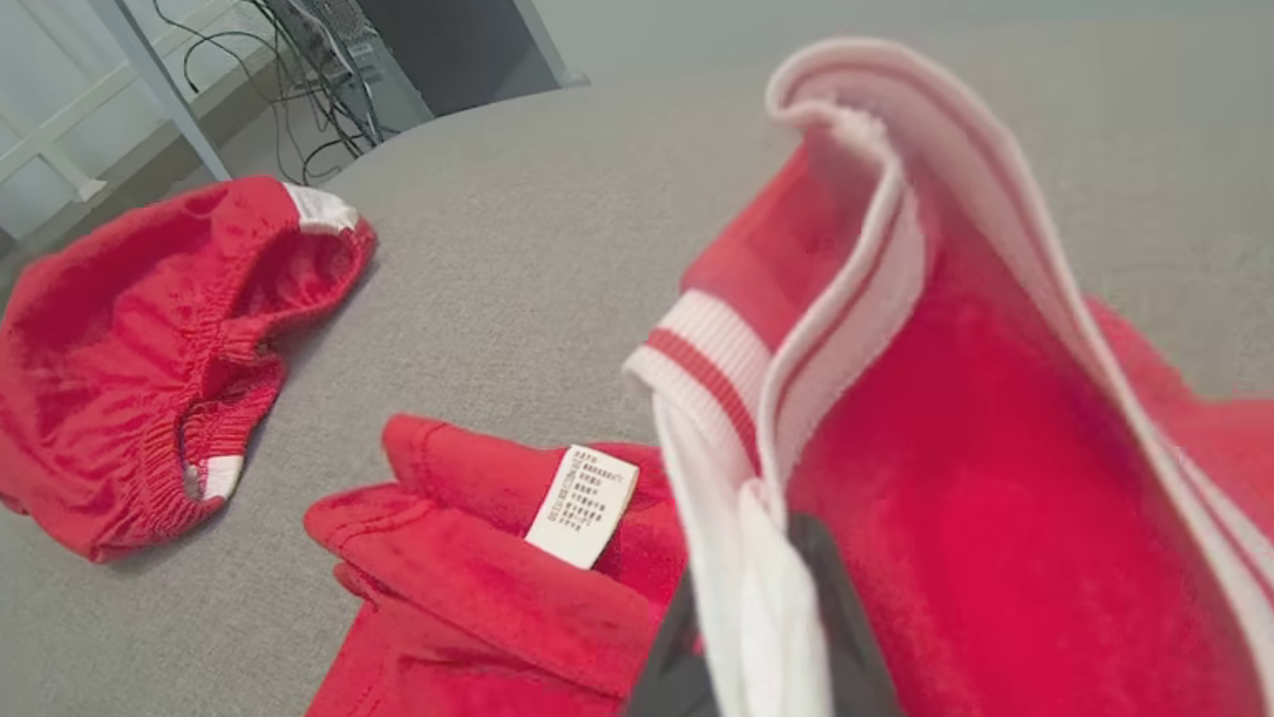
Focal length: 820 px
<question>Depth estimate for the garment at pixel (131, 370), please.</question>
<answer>378 millimetres</answer>
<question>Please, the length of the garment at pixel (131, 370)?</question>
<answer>189 millimetres</answer>
